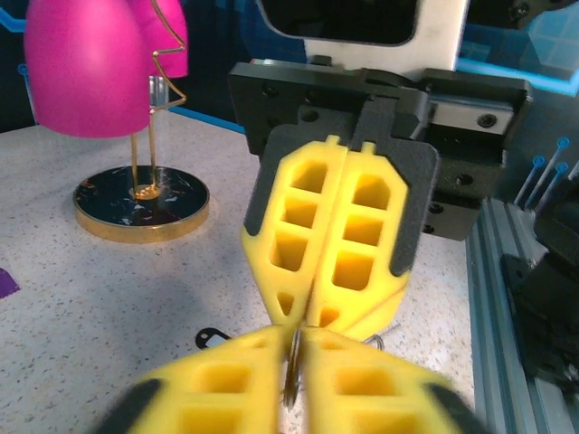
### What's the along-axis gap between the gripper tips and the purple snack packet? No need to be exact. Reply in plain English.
16 centimeters or so.

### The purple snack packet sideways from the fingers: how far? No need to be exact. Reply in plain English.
Should be 24 centimeters to the left.

